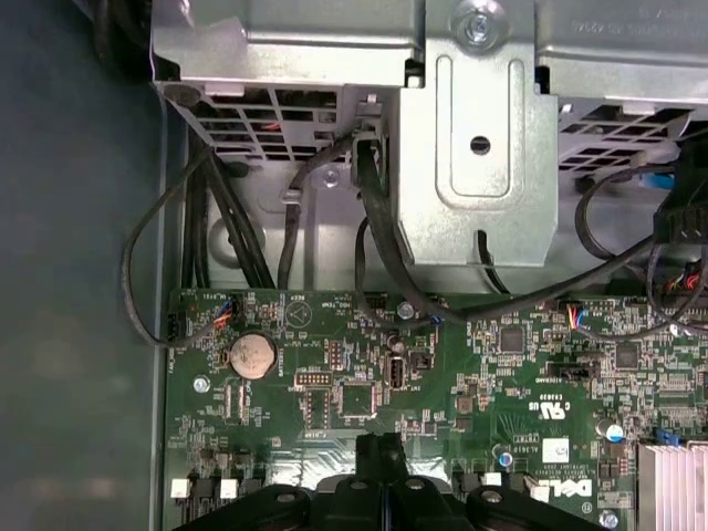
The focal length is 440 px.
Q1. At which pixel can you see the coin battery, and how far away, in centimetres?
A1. [251, 354], 19.8 cm

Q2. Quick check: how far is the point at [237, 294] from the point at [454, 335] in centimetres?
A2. That's roughly 10.4 cm.

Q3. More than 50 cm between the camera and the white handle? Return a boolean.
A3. I don't see a white handle.

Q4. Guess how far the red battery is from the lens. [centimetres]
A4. I'd need a view that shows the red battery, and this one doesn't.

